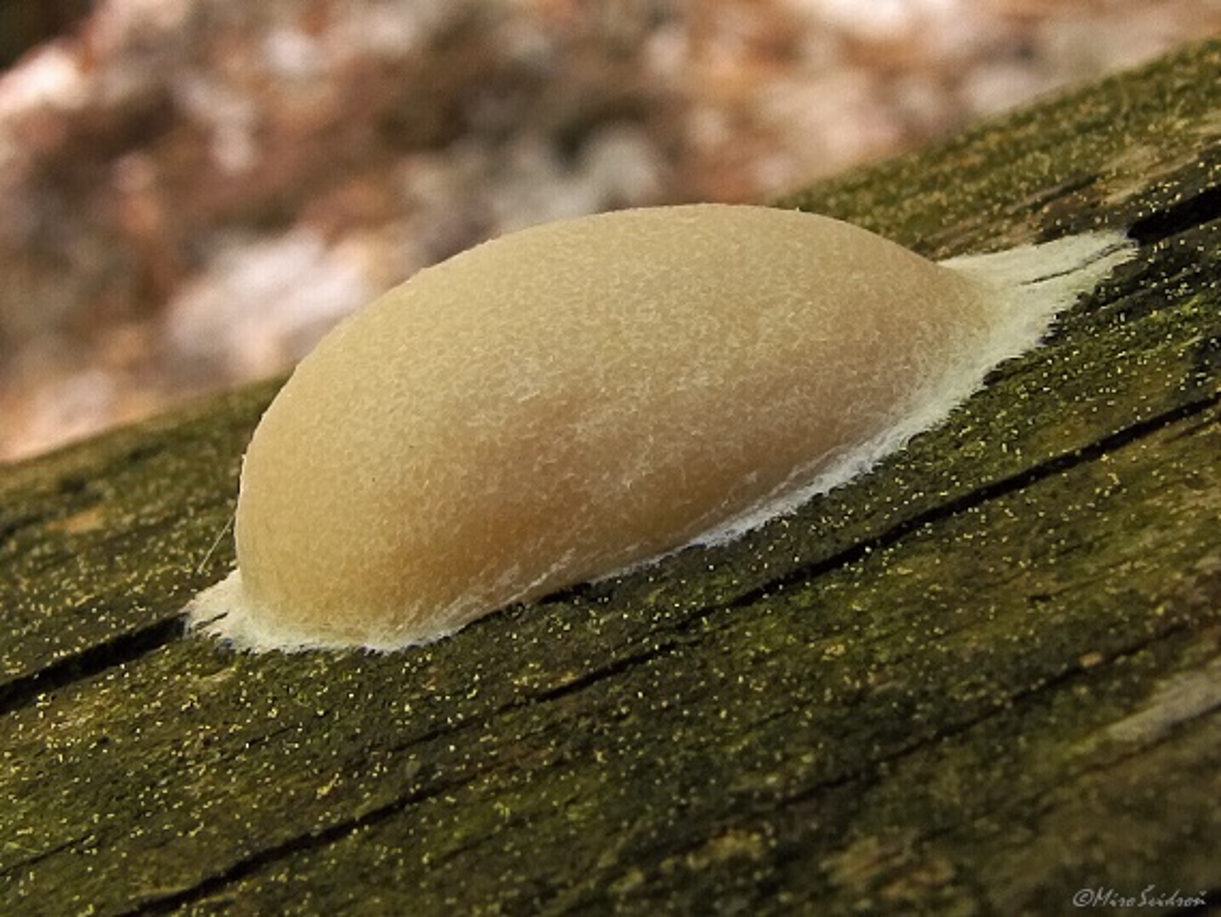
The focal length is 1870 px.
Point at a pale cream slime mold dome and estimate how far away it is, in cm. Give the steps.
Pixel: (600, 406)
Endpoints: (189, 611), (1121, 238)
Size in pixels = sqrt((1121 - 189)^2 + (611 - 238)^2) = 1004 px
Physical size ≈ 6.2 cm
Depth = focal length * physical size / size in pixels = 1870 * 6.2 / 1004 = 11.5 cm
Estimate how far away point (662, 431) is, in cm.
11.2
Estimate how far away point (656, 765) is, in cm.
10.0
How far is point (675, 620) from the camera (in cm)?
10.8
